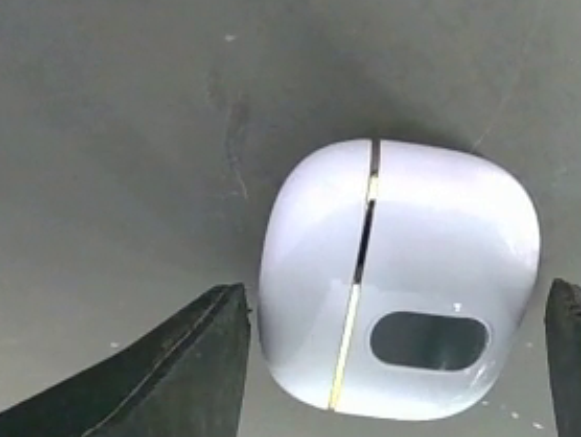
<question>When you look at this picture and think about how far things are from the camera, which would you say is nearer, the spot at (354,151) or the spot at (30,366)?</question>
<answer>Closer: the spot at (354,151)</answer>
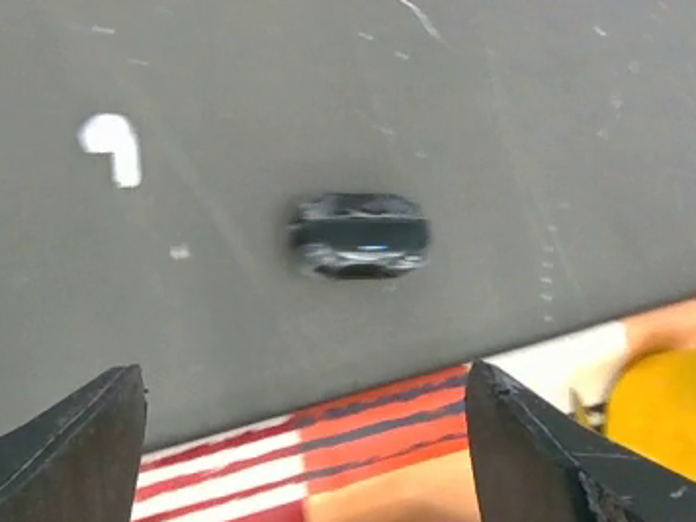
<question>When you look at this picture and think about how far things are from the camera, which would you say is nearer, the spot at (278,481) or the spot at (495,237)?</question>
<answer>Closer: the spot at (278,481)</answer>
